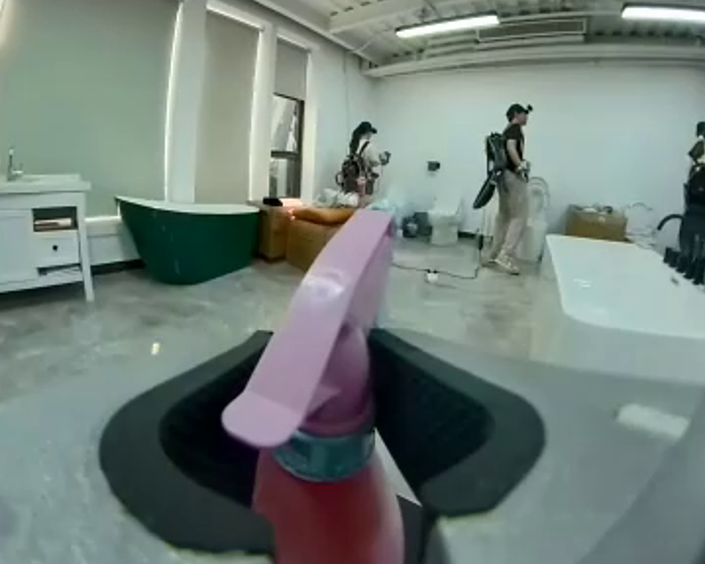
**Between the surface at (456, 85) and the surface at (114, 303), what's the distance?**
The distance from the surface at (456, 85) to the surface at (114, 303) is 15.3 ft.

**Tell me the distance from the viewpoint to the surface at (456, 248).**
The camera sees the surface at (456, 248) at a depth of 11.8 ft.

**Would you say the surface at (456, 85) lies more than 30 ft from where the camera is?**
No.

**Which one is deeper in the image, the surface at (348, 93) or the surface at (142, 299)?**
Out of the surface at (142, 299) and the surface at (348, 93), the one further from the camera is the surface at (348, 93).

**What is the direct line distance between the surface at (411, 319) and the surface at (405, 101)?**
The surface at (411, 319) and the surface at (405, 101) are 11.9 ft apart.

**Range to the surface at (114, 303)?**
Looking through the camera, the surface at (114, 303) is about 5.5 ft away.

